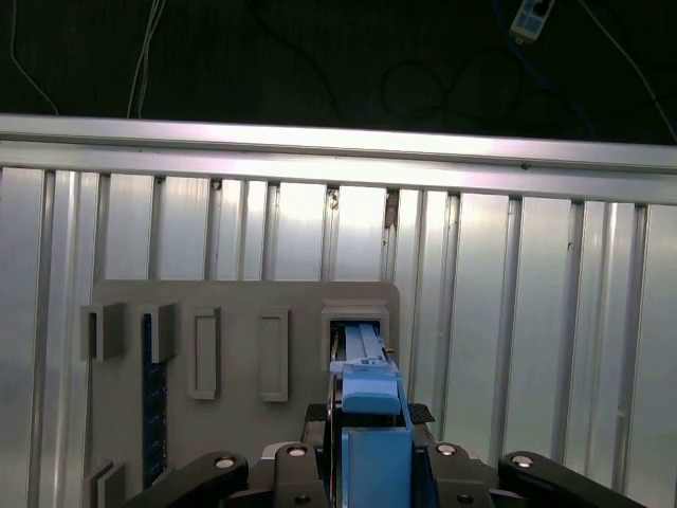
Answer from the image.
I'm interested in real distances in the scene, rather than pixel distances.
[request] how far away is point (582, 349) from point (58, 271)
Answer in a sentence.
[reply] distance from point (58, 271) to point (582, 349) is roughly 14.2 inches
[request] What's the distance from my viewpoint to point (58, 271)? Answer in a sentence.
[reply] The z-distance from the camera to point (58, 271) is 11.5 inches.
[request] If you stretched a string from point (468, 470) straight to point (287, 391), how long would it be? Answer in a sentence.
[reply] From point (468, 470) to point (287, 391) it is 6.8 inches.
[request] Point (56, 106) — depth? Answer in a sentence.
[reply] The camera is separated from point (56, 106) by 46.3 inches.
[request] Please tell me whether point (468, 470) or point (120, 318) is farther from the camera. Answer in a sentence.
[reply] Between point (468, 470) and point (120, 318), the greater distance from the camera belongs to point (120, 318).
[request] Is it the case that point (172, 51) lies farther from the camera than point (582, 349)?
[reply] Yes.
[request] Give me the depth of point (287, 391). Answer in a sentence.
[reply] The range from the camera to point (287, 391) is 10.4 inches.
